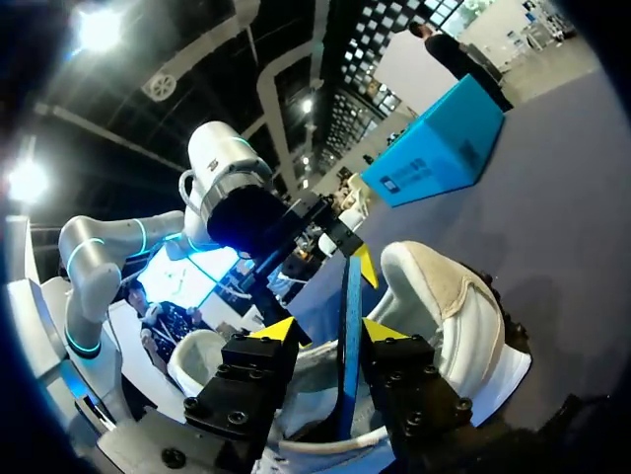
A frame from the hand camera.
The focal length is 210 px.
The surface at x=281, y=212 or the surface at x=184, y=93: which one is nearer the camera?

surface at x=281, y=212

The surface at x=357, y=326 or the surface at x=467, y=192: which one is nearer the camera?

surface at x=357, y=326

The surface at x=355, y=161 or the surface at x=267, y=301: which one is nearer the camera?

surface at x=267, y=301

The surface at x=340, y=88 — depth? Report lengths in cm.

594.4

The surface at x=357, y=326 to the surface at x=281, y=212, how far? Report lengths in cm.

14.0

